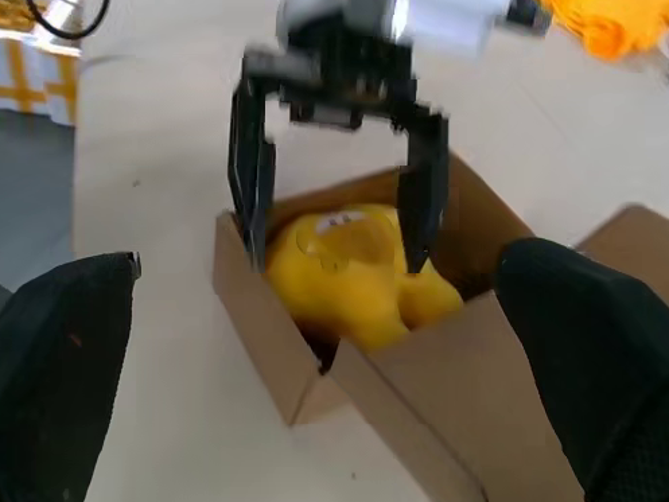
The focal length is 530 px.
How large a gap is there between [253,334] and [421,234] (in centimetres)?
9.1

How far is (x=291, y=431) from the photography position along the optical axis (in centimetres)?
24.2

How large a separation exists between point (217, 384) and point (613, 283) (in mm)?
204

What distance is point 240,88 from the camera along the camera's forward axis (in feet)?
0.703

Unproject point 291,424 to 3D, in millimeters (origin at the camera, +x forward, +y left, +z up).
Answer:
(241, 20, -77)

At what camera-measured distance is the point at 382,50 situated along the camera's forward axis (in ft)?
0.709

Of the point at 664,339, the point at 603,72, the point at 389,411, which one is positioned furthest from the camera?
the point at 603,72

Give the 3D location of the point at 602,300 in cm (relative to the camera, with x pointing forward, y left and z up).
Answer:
(7.5, -3.6, -0.7)

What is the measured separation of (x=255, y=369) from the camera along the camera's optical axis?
0.846 feet

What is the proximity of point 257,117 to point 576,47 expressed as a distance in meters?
0.542

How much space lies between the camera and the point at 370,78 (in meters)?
0.222

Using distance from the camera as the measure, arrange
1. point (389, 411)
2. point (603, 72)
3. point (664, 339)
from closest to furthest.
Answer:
point (664, 339) < point (389, 411) < point (603, 72)

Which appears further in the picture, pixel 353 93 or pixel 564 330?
pixel 353 93

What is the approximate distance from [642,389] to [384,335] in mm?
168

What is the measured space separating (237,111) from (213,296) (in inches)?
4.24

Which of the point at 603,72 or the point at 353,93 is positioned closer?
the point at 353,93

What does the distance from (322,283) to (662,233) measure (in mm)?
154

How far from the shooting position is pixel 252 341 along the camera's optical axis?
253mm

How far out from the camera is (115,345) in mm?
88

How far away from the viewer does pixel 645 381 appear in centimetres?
6.6

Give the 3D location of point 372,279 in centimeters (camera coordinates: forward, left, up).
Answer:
(23.7, -1.6, -1.2)

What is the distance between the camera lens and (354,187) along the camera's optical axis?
262 millimetres

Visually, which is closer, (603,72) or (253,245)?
(253,245)
